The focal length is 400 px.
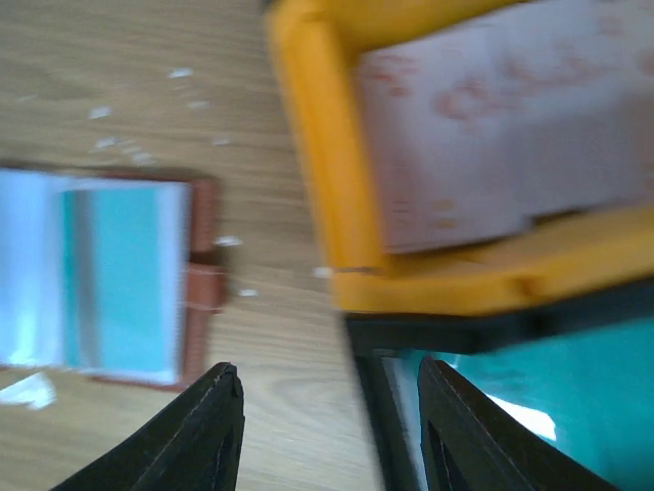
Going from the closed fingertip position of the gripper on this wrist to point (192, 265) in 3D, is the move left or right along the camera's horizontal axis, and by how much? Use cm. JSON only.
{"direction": "left", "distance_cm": 6.2}

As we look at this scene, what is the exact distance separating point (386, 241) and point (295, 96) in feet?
0.236

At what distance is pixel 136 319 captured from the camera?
0.185 meters

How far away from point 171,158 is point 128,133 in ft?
0.085

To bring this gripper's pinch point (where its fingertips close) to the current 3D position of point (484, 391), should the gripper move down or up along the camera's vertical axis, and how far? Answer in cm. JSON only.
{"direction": "down", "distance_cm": 2.9}

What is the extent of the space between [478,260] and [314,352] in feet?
0.303

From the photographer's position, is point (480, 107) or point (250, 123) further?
point (250, 123)

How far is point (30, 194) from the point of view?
0.194 m

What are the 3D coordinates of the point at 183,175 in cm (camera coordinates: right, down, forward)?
(-7.1, -3.5, 19.5)

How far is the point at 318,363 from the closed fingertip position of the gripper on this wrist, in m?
0.098

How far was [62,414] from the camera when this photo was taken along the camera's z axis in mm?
205

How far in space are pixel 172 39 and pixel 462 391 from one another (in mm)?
204

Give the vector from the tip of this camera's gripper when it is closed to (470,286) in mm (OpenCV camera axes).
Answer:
(38, -22, 13)

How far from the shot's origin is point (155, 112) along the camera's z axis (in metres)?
0.196

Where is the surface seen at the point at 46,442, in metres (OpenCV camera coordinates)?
(-0.147, 0.102, 0.206)

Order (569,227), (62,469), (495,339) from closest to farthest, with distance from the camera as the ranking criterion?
(495,339) → (569,227) → (62,469)

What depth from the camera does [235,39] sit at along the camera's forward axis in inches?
7.54

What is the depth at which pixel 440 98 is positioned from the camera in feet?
0.551

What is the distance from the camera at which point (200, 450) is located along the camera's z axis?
0.215 feet

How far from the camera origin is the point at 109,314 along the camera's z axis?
7.39 inches

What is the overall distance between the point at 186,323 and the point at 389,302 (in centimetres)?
10.5

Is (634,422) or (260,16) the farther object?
(260,16)

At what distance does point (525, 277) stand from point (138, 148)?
7.19 inches

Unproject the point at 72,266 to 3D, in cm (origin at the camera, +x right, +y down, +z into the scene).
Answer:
(-12.3, 0.9, 19.0)

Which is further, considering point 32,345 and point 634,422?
point 32,345

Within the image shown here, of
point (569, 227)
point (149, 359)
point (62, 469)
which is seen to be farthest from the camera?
point (62, 469)

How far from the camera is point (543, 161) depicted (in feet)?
0.536
